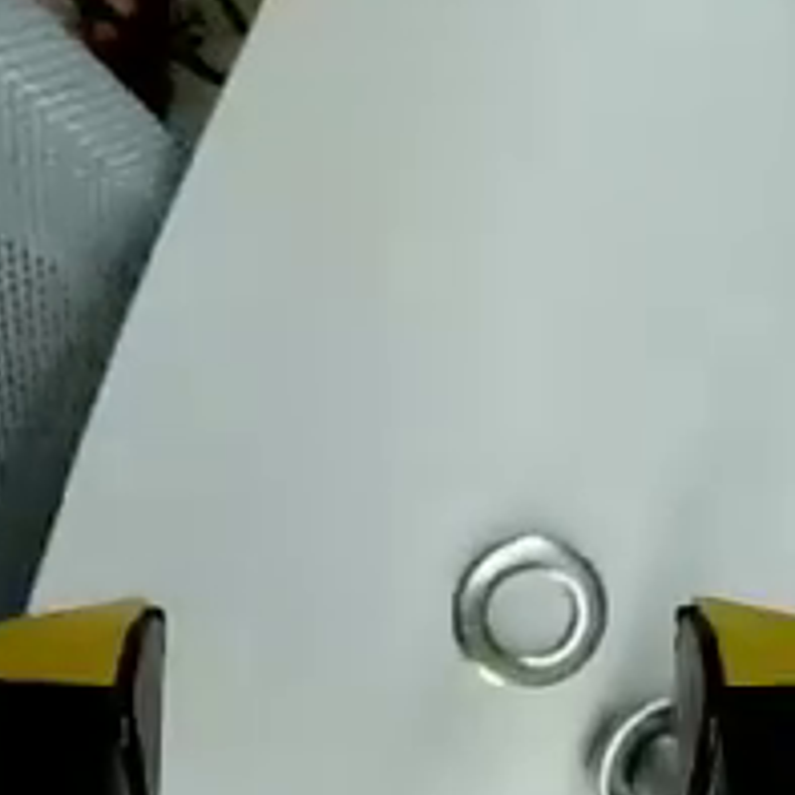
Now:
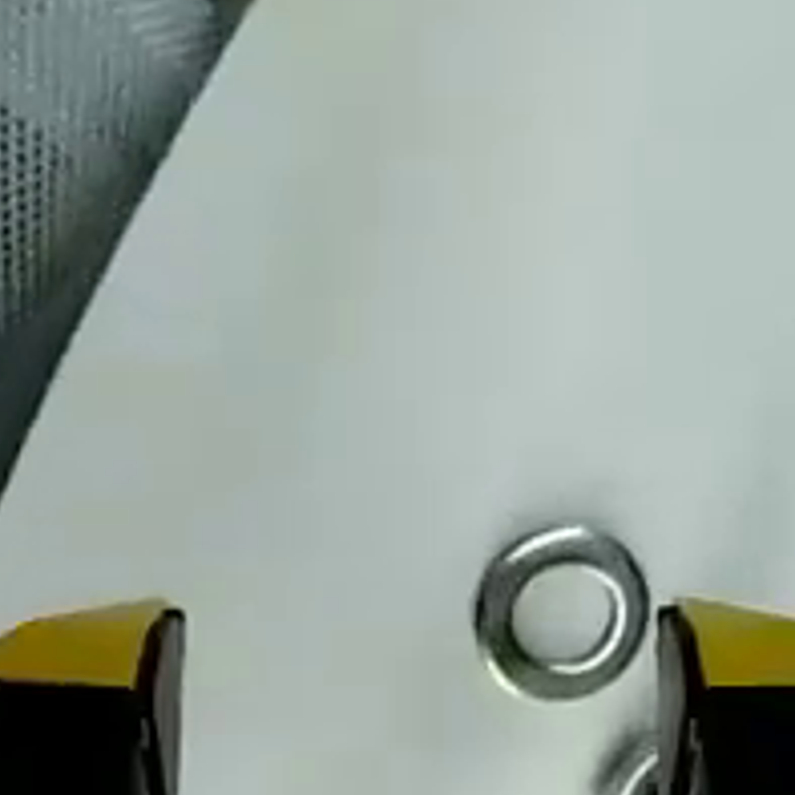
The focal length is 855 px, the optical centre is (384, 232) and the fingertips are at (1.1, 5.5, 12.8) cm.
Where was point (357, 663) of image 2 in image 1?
[355, 674]
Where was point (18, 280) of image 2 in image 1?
[24, 396]
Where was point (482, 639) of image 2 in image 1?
[462, 641]
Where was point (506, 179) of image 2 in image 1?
[440, 253]
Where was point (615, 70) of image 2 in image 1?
[526, 148]
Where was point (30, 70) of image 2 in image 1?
[16, 212]
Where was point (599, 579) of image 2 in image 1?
[559, 580]
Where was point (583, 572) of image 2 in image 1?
[545, 575]
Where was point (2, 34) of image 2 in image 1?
out of view
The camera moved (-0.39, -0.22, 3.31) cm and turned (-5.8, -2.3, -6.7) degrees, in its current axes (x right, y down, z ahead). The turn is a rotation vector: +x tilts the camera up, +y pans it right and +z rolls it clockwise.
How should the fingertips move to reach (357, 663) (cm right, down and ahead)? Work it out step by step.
Same point in image 1: (355, 674)
Lens distortion: too large to triangulate
Depth by eye ≈ 15.4 cm
Right of the camera ≈ -0.5 cm
Down from the camera ≈ 8.6 cm
From the fingertips = (right, down, depth) − fingertips = (-0.5, 8.6, 15.4) − (1.1, 5.5, 12.8) = (-1.6, 3.1, 2.6) cm
Between the fingers? no
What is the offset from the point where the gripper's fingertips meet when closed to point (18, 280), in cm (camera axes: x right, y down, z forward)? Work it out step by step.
Same point in image 1: (24, 396)
Lens distortion: too large to triangulate
Depth by eye ≈ 18.5 cm
Right of the camera ≈ -8.5 cm
Down from the camera ≈ 1.1 cm
From the fingertips = (right, down, depth) − fingertips = (-8.5, 1.1, 18.5) − (1.1, 5.5, 12.8) = (-9.6, -4.4, 5.7) cm
Between the fingers? no
